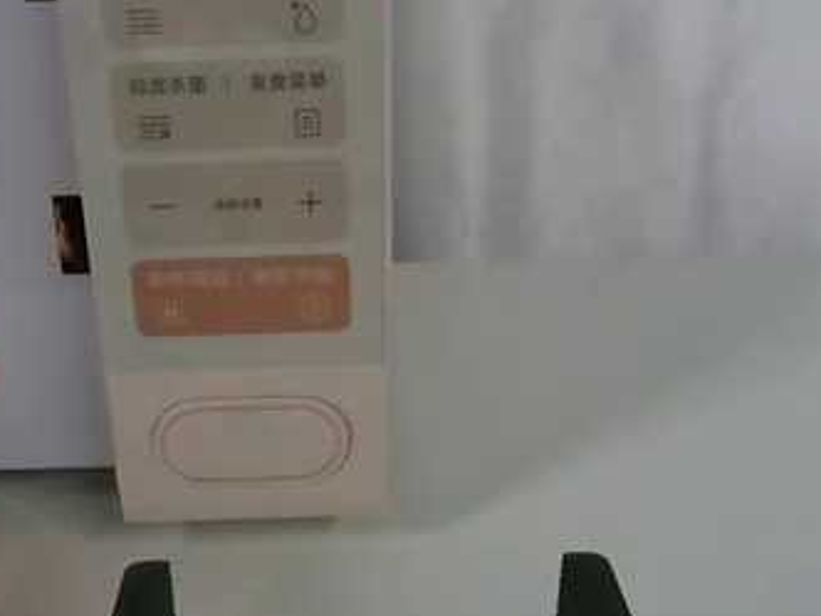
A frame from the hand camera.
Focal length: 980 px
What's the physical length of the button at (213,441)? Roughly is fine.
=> 56 mm.
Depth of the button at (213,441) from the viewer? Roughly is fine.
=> 279 mm.
